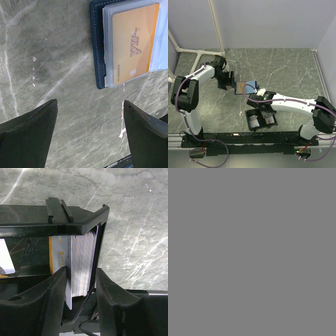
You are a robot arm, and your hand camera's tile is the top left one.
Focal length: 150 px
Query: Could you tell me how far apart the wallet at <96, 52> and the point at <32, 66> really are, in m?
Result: 0.066 metres.
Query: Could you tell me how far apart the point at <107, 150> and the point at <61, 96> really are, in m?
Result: 0.196 metres.
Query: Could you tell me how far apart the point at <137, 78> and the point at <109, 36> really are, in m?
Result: 0.097 metres.
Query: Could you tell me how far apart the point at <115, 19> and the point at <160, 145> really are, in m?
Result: 0.112 metres.
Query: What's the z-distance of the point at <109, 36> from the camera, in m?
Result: 0.144 metres.
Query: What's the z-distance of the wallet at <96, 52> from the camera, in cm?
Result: 16.1 centimetres.
